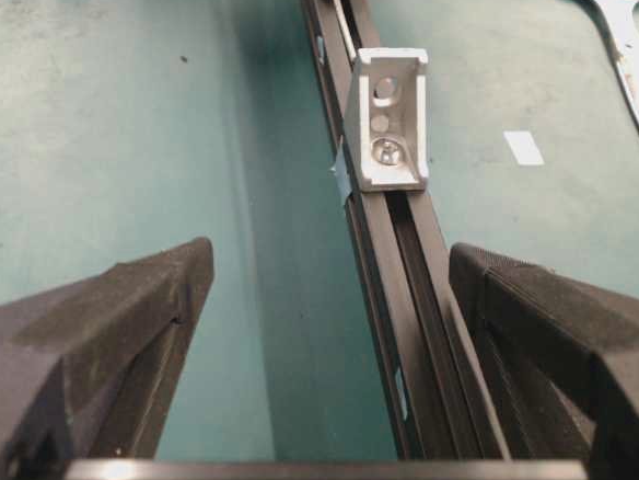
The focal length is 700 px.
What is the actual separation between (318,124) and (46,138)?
9.6 cm

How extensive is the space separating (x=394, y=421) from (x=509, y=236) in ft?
0.311

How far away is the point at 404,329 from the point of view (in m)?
0.163

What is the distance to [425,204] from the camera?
188 millimetres

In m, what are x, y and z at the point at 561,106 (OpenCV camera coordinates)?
(0.098, -0.054, 0.281)

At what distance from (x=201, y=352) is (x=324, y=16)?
122 millimetres

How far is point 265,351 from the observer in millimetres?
196

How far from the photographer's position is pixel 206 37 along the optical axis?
283 mm

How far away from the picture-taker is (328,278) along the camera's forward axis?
8.40 inches

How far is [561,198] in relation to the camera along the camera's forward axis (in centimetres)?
24.8

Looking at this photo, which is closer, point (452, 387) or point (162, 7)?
point (452, 387)

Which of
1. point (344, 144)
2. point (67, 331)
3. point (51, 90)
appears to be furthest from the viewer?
point (51, 90)

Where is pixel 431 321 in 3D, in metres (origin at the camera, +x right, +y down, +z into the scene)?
(0.027, 0.020, 0.168)

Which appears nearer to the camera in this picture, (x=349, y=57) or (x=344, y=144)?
(x=344, y=144)

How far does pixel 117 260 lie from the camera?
209 mm

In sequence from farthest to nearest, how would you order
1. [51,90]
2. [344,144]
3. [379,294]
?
[51,90] > [344,144] > [379,294]

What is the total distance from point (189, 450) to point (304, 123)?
12.9 centimetres

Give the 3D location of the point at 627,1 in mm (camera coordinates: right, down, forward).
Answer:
(147, -114, 330)

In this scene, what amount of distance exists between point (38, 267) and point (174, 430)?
2.61 inches

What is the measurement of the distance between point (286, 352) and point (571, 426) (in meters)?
0.088

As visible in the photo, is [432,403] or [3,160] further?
[3,160]

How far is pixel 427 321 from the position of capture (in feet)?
0.553

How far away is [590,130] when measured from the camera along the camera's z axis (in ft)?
0.895
